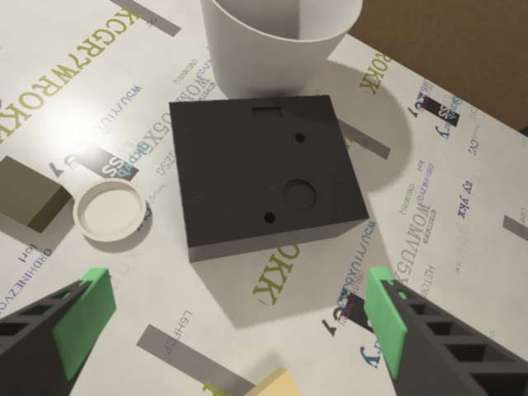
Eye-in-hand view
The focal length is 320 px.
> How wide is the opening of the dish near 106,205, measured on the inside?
5 cm
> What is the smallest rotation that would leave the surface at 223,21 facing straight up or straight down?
82°
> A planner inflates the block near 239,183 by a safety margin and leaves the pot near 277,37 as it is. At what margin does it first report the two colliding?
2 cm
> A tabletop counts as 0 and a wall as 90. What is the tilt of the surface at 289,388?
0°
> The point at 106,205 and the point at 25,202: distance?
6 cm
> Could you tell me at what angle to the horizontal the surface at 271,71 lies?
80°
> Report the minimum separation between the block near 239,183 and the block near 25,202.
10 cm
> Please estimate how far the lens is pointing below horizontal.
66°
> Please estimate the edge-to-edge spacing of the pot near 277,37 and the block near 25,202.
19 cm
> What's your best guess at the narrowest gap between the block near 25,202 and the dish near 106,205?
1 cm
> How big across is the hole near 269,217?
1 cm
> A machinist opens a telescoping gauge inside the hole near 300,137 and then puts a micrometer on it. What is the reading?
1 cm
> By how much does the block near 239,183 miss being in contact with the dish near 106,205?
3 cm
